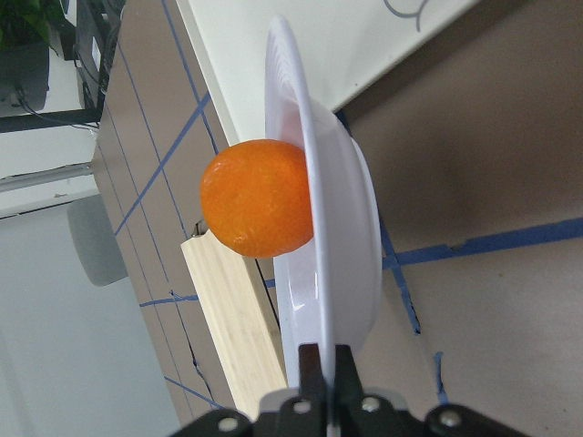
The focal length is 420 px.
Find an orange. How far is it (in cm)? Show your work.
Position in the image: (253, 186)
Edge pixels: (249, 141), (261, 257)
Span in pixels = √((261 − 249)² + (257 − 141)²) = 117 px
Actual span ≈ 4.9 cm
Distance = focal length × actual span ÷ span in pixels = 420 × 4.9 ÷ 117 = 17.6 cm
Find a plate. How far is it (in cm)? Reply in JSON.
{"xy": [326, 279], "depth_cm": 13.2}
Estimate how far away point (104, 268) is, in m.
1.88
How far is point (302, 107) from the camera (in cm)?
14.2
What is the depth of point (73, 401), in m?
2.06
